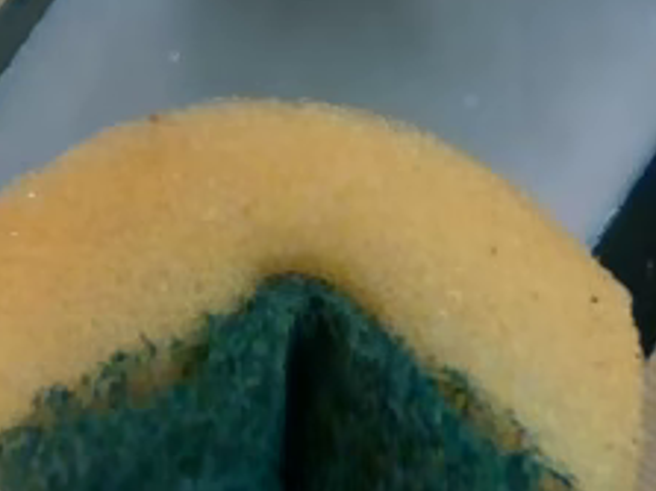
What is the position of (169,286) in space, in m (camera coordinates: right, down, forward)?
(-0.013, 0.003, 0.080)

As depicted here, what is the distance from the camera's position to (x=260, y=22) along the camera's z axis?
0.253 m

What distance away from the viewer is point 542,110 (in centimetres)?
28.2

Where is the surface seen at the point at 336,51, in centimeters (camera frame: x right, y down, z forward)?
(0.2, -5.4, 26.1)

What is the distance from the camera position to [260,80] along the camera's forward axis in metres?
0.258

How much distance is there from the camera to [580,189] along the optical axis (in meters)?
0.291

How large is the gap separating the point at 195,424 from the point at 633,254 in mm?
230

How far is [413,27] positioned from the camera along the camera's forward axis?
26.6cm

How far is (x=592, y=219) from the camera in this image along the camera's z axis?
29.4 centimetres

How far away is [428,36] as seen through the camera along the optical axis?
0.878 feet

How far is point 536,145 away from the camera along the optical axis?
284 millimetres

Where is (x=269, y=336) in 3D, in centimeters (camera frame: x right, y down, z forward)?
(-0.5, 0.7, 7.7)

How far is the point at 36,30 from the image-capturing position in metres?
0.238
